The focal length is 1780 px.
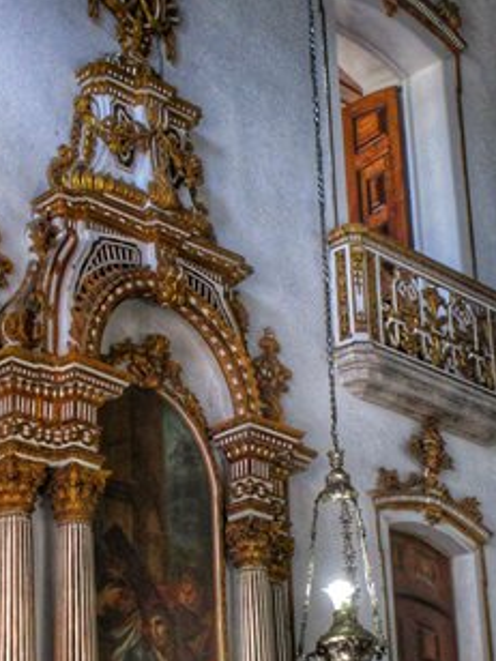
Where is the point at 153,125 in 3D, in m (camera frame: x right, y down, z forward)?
(-0.68, -1.47, 12.98)

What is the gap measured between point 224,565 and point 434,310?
3.68 metres

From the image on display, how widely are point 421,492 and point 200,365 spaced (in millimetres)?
2426

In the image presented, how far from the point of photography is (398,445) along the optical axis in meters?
14.3

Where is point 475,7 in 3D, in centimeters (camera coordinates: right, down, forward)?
(219, -311, 1755)

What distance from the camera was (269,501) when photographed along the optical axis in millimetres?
12489

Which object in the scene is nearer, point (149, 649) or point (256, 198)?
point (149, 649)

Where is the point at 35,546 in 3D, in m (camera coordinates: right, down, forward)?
(-1.32, 1.34, 11.02)

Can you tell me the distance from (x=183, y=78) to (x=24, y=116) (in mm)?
1906

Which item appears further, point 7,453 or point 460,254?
point 460,254

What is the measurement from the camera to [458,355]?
15.1m

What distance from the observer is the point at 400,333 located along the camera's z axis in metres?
14.5

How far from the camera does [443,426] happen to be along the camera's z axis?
14858 mm

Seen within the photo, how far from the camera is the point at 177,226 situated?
12.7m

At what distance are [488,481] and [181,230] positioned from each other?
4.03 m

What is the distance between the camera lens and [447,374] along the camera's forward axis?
14.6 m

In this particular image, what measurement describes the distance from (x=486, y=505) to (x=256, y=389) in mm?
3085

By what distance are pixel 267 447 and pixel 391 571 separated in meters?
1.82

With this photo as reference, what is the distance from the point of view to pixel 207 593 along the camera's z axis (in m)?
12.1

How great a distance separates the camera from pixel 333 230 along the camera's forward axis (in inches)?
566

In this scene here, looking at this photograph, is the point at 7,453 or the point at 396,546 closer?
the point at 7,453
